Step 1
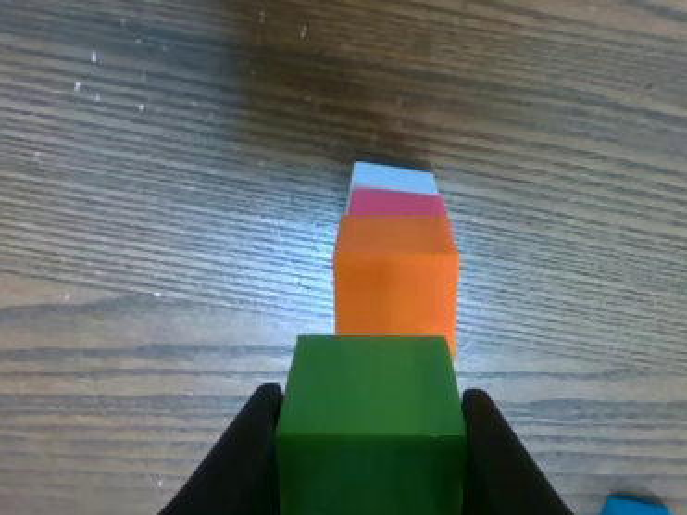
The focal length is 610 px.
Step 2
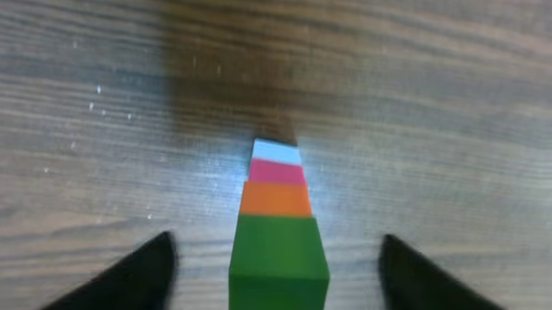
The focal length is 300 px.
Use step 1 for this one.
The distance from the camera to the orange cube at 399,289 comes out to thirteen centimetres.
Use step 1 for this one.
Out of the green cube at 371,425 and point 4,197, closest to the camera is the green cube at 371,425.
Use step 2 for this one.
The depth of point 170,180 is eighteen centimetres.
